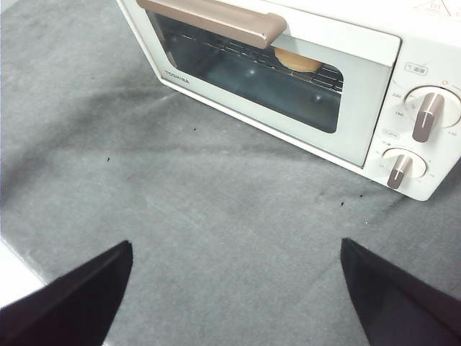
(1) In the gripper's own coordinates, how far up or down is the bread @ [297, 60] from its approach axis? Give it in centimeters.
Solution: The up/down offset of the bread @ [297, 60] from the tool axis, in the end effector's frame, is 5.8cm up.
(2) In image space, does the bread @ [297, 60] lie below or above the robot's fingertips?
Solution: The bread @ [297, 60] appears above the robot's fingertips in the picture.
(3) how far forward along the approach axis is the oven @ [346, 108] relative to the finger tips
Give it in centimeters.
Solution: The approach depth from the fingertips to the oven @ [346, 108] is about 17.5cm.
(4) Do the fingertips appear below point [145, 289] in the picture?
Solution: No.
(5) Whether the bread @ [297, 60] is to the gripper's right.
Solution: yes
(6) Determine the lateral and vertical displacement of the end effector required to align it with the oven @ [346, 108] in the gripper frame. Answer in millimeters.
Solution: To center the oven @ [346, 108] on the tool axis, the gripper moves 93mm to the right and 22mm up.
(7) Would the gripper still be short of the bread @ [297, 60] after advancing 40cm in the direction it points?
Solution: no
